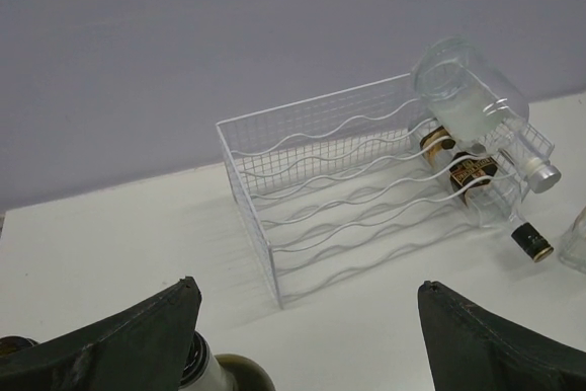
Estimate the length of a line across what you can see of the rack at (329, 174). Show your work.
True size ≈ 24.0 cm
Opposite edges: (312, 100), (375, 265)
Apparent size = √((375 − 312)² + (265 − 100)²) = 177 px
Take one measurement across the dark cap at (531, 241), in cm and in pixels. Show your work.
True size ≈ 5.0 cm
Opposite edges: (518, 228), (546, 257)
Apparent size = √((546 − 518)² + (257 − 228)²) = 40 px
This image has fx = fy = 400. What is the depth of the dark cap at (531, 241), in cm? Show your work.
Distance from the camera = focal length × true size / apparent size = 400 × 5.0 / 40 = 50.0 cm
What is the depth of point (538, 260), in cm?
50.8
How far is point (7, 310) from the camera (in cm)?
50.7
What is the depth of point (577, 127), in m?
0.728
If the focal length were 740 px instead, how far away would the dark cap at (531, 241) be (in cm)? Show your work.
Distance from the camera = focal length × true size / apparent size = 740 × 5.0 / 40 = 92.5 cm
